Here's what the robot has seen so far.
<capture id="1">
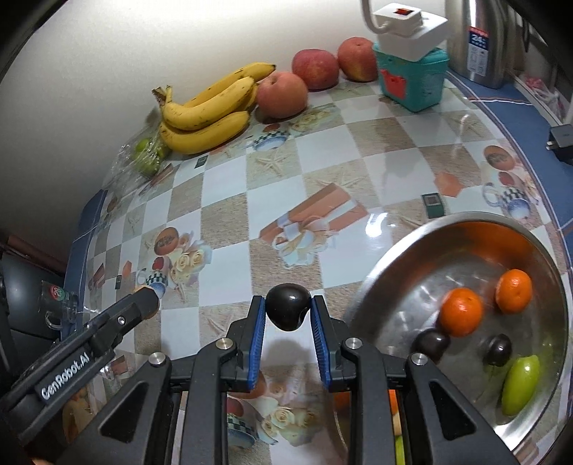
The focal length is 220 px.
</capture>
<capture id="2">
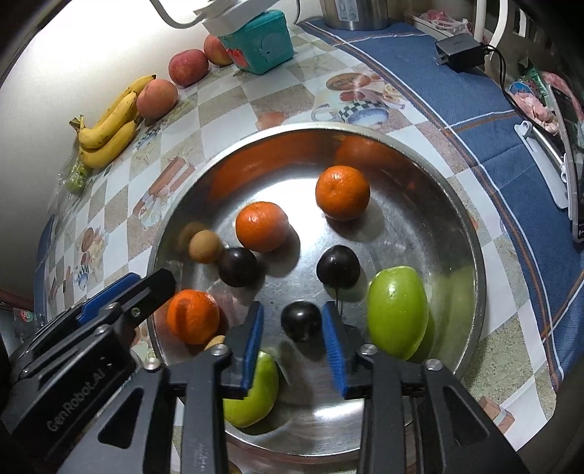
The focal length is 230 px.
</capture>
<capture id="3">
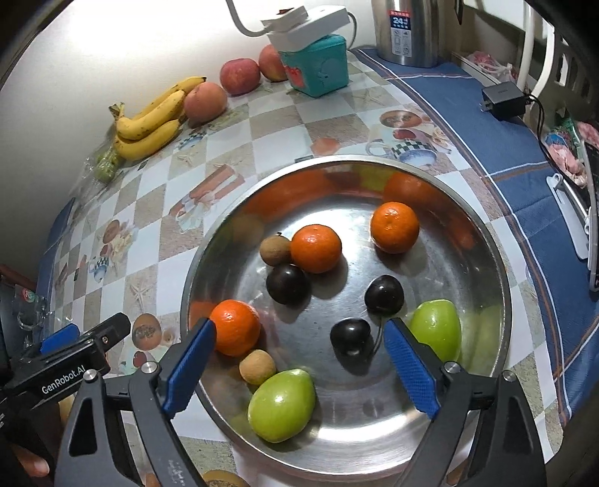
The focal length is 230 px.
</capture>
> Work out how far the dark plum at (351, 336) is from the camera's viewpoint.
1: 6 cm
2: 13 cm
2
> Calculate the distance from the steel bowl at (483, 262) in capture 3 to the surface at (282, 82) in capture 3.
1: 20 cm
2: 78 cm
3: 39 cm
3
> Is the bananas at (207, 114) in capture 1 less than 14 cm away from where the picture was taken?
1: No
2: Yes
1
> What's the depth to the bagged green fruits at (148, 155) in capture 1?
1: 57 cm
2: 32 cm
2
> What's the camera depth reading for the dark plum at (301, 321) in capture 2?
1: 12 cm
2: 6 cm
1
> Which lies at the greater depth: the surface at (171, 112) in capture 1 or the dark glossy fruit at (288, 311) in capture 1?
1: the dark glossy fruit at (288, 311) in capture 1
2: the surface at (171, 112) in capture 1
2
